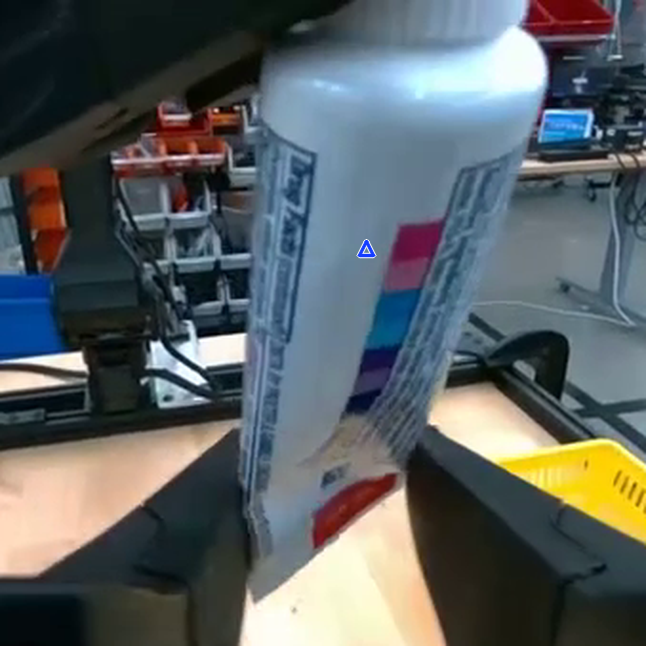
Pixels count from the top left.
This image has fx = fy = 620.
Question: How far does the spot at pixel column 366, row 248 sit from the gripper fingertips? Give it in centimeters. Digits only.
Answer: 6

